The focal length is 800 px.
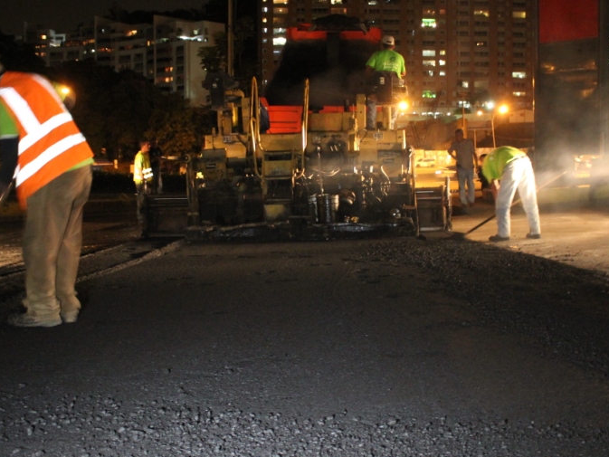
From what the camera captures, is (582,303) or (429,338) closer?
(429,338)

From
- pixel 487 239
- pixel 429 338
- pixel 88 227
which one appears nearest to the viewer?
pixel 429 338

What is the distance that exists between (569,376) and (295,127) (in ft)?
26.9

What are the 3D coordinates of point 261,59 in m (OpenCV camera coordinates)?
(-2.14, -8.36, 39.20)

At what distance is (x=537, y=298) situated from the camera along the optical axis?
6266 millimetres

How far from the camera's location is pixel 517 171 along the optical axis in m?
10.6

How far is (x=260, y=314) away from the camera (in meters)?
5.76

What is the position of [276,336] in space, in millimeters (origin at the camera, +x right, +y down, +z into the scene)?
(-178, 682, 5078)

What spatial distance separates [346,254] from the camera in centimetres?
920

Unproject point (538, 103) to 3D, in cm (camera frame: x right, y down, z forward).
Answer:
(534, -284, 1811)

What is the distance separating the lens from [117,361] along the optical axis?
449cm

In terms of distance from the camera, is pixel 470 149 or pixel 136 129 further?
pixel 136 129

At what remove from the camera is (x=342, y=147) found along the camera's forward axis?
11326 mm

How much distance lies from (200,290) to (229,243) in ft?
13.5

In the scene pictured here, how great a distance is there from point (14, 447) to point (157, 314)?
254cm

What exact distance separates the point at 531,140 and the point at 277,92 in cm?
1918

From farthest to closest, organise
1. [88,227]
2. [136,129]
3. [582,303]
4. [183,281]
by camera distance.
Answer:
1. [136,129]
2. [88,227]
3. [183,281]
4. [582,303]

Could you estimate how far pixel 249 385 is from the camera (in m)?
4.06

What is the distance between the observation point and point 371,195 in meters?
11.4

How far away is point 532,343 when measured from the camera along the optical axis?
191 inches

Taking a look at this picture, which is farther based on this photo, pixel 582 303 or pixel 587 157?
pixel 587 157

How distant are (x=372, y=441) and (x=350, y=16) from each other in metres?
10.4

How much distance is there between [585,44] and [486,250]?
9.75 metres
